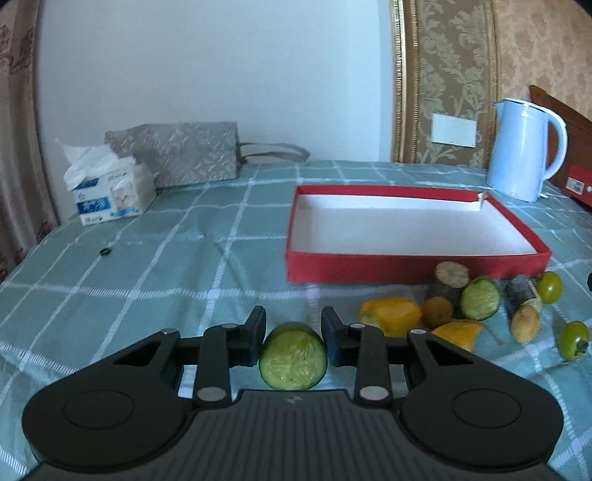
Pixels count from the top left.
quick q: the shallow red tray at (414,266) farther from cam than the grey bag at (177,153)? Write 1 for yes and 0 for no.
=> 0
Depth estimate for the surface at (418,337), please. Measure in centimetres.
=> The camera is 8.8 cm from the surface at (418,337).
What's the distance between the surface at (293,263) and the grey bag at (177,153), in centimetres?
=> Somewhere around 39.2 cm.
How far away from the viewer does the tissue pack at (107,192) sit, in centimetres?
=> The camera is 37.3 cm from the tissue pack at (107,192).
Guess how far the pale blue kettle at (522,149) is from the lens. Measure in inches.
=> Depth: 17.2 in.
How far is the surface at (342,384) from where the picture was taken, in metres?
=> 0.160 m, roughly.
